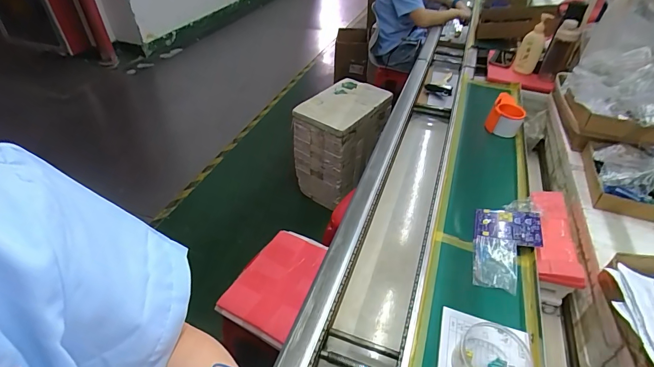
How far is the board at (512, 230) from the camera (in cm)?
74.9
